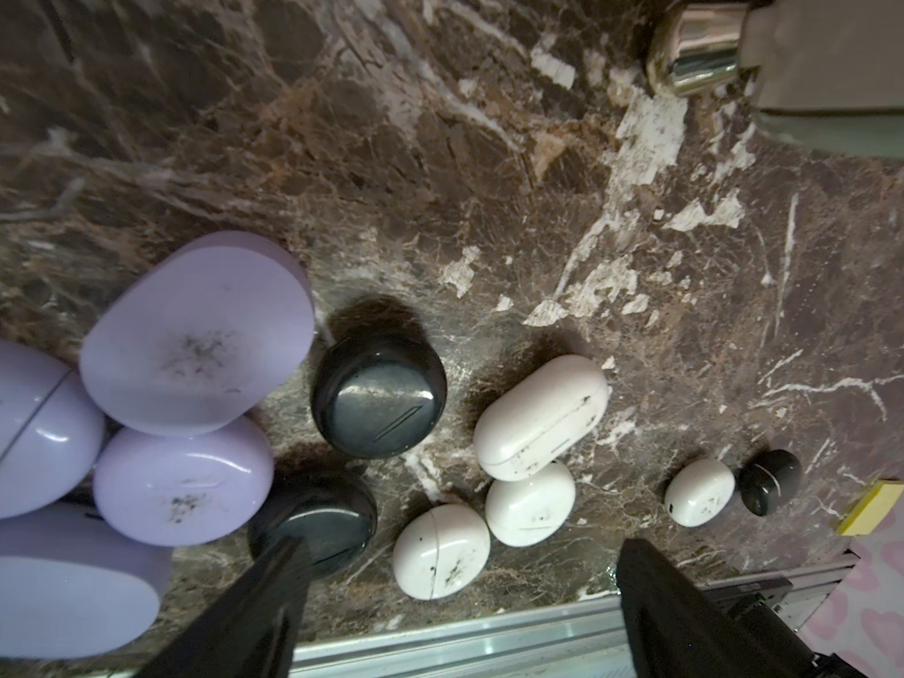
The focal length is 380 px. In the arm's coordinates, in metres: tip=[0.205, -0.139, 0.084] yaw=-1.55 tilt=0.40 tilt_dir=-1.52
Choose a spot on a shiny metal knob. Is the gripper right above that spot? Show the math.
Shiny metal knob: at (697, 36)
Where the gripper would land: (406, 427)
Error right in the picture ≈ 0.099 m
Error up in the picture ≈ 0.114 m
Picture right, in the arm's axes = (cos(yaw), sin(yaw)) = (cos(-1.55), sin(-1.55)) = (0.021, -1.000)
Picture up, in the arm's axes = (-sin(yaw), cos(yaw)) = (1.000, 0.021)
Move = error right * picture right + error up * picture up = 0.099 * (0.021, -1.000) + 0.114 * (1.000, 0.021) = (0.116, -0.097) m
Target = tip + move = (0.205, -0.139) + (0.116, -0.097) = (0.321, -0.236) m
Length of the move = sqrt(0.116^2 + (-0.097)^2) = 0.151 m
Lined up (within 0.02 m)? 0.151 >= 0.02, so no
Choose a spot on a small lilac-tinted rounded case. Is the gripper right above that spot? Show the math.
Small lilac-tinted rounded case: at (180, 490)
Where the gripper would land: (406, 427)
Error right in the picture ≈ -0.070 m
Error up in the picture ≈ -0.003 m
Picture right, in the arm's axes = (cos(yaw), sin(yaw)) = (cos(-1.55), sin(-1.55)) = (0.021, -1.000)
Picture up, in the arm's axes = (-sin(yaw), cos(yaw)) = (1.000, 0.021)
Move = error right * picture right + error up * picture up = -0.070 * (0.021, -1.000) + (-0.003) * (1.000, 0.021) = (-0.004, 0.070) m
Target = tip + move = (0.205, -0.139) + (-0.004, 0.070) = (0.201, -0.069) m
Length of the move = sqrt((-0.004)^2 + 0.070^2) = 0.070 m
Lined up (within 0.02 m)? 0.070 >= 0.02, so no
